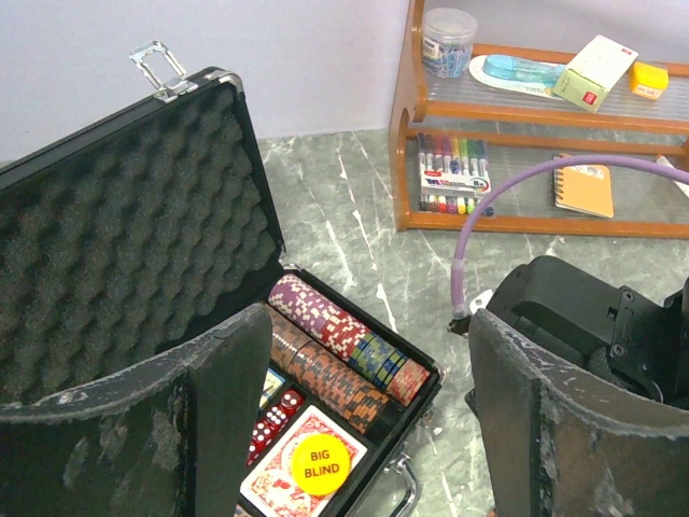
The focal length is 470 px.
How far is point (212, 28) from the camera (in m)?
0.532
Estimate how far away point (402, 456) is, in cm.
40.5
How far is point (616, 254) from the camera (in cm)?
61.4
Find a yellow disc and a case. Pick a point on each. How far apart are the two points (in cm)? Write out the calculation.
Yellow disc: at (321, 462), depth ≈ 38.6 cm
Case: at (109, 247), depth ≈ 33.8 cm
Gap across the image ≈ 23.2 cm
Depth gap = 38.6 - 33.8 = 4.8 cm
Distance = √(gap across the image² + depth gap²) = √(23.2² + 4.8²) = 23.7 cm
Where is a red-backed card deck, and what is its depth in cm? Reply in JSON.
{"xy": [270, 490], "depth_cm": 37.7}
